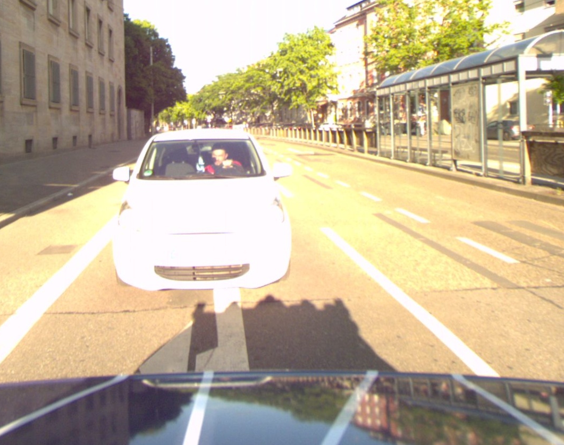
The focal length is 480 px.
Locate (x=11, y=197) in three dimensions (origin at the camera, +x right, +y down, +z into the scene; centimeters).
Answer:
(-609, -51, 1013)

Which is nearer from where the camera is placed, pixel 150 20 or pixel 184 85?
pixel 150 20

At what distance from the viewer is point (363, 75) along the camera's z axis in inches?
2485

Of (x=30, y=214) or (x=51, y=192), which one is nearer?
(x=30, y=214)

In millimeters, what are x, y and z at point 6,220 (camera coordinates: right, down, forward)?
(-4867, 3, 7997)

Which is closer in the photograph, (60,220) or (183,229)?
(183,229)

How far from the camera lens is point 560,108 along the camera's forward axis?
34.5 m

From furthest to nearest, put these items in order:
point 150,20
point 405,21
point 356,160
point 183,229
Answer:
point 150,20
point 405,21
point 356,160
point 183,229

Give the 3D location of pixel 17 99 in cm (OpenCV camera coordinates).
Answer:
(-1006, -457, 1655)

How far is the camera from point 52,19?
1961cm

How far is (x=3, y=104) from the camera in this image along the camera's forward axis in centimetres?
1535

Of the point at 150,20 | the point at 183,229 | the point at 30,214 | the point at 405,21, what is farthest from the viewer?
the point at 150,20

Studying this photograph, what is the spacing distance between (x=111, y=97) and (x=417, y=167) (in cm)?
2509

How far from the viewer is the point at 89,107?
26.7 meters

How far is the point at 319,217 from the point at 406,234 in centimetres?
169

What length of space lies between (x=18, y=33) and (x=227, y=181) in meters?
15.8

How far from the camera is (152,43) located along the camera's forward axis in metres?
54.5

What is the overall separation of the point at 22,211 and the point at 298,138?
26.3 metres

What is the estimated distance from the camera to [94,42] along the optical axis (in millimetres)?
27673

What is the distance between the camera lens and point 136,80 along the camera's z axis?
4760 cm

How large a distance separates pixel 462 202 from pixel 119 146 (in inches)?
972

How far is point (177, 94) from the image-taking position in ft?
198

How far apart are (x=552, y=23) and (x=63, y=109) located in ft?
119
